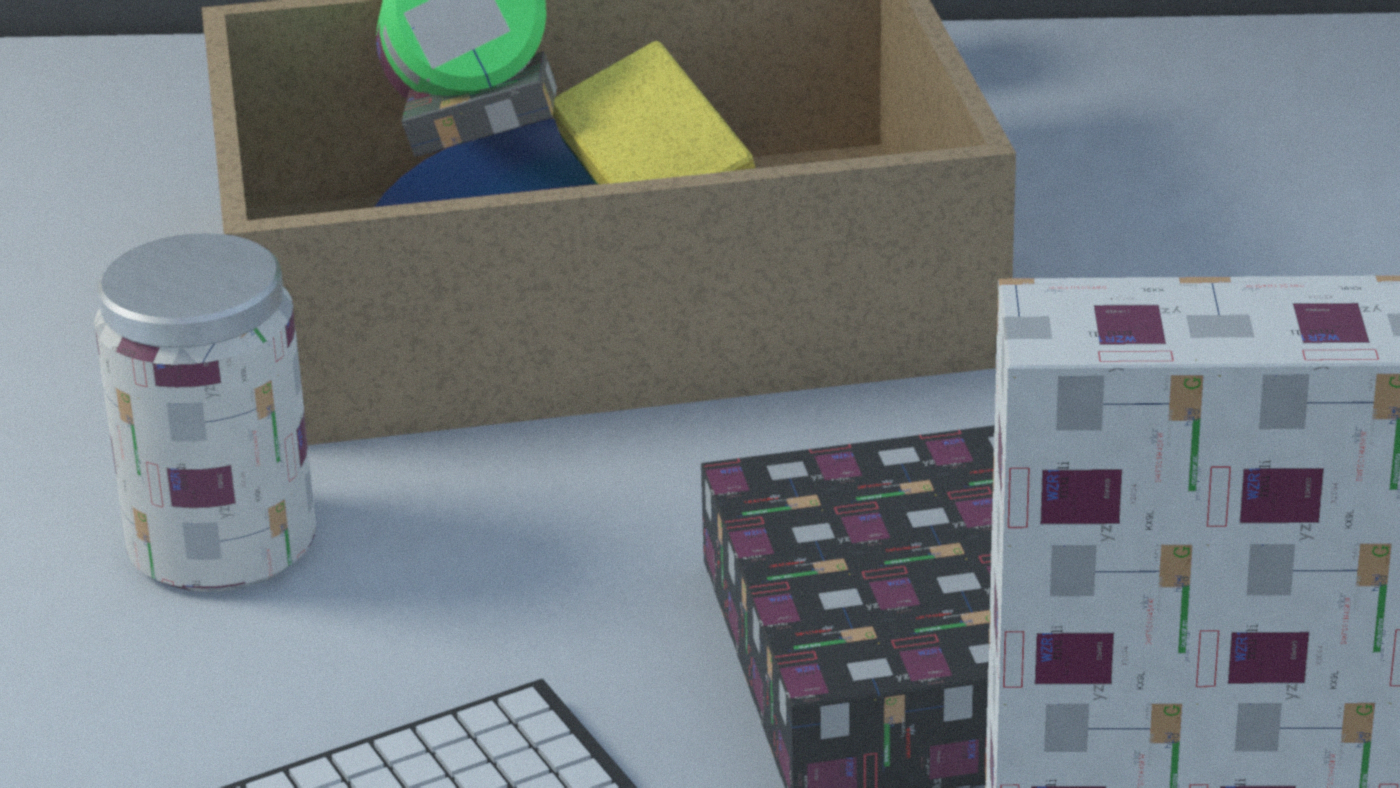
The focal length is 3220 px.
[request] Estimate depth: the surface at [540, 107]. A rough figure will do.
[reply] Maybe 1.6 m.
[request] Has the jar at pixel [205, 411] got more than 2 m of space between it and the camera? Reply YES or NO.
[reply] NO
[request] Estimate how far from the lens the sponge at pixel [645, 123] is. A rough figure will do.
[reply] Close to 1.6 m.
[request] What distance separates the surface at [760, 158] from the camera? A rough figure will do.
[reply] That's 1.8 m.
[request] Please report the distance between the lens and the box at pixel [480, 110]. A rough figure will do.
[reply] The camera is 1.6 m from the box at pixel [480, 110].
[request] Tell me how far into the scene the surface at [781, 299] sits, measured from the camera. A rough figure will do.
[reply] 1.6 m.
